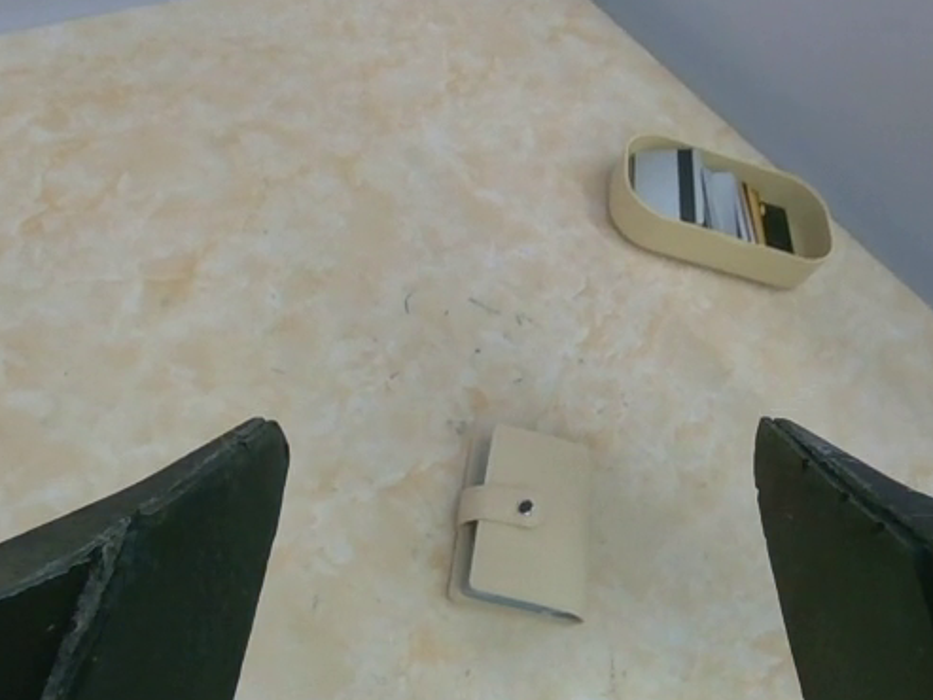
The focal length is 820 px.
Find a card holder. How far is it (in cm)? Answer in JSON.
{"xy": [528, 477], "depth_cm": 48.5}
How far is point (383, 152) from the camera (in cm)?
63.9
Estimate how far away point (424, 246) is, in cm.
59.6
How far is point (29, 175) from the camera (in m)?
0.53
